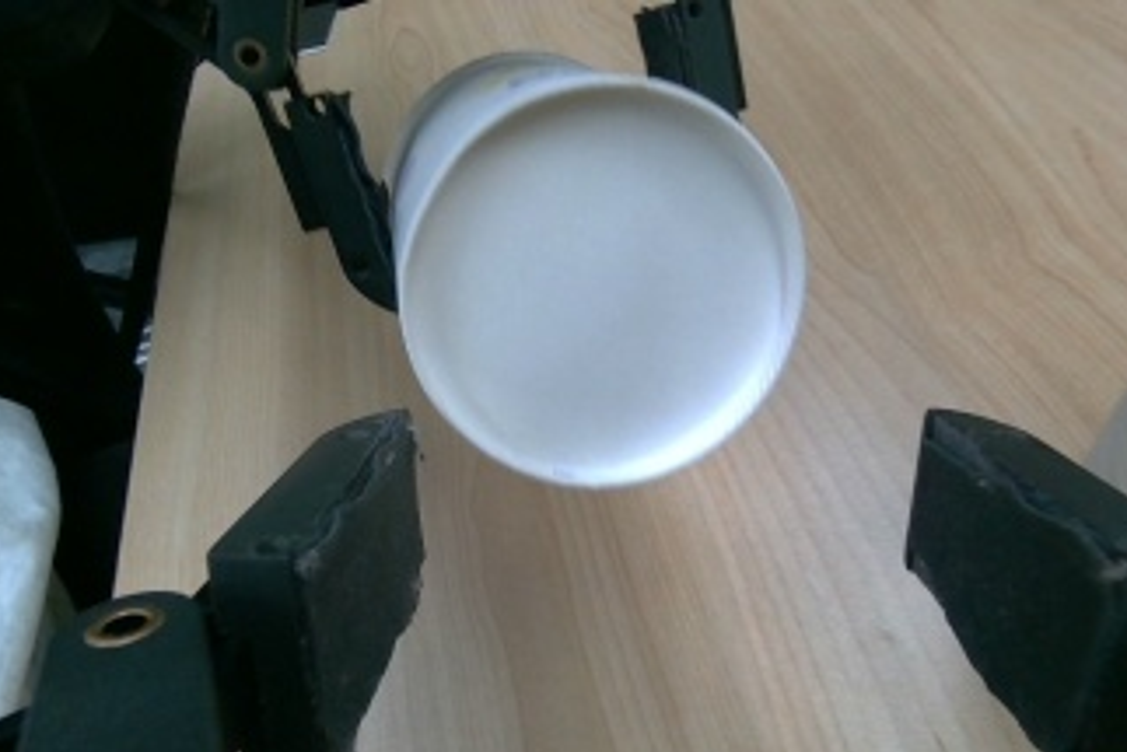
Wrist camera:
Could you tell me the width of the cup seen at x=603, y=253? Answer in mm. Around 55 millimetres
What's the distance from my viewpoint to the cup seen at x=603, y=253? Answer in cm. Around 10.3 centimetres
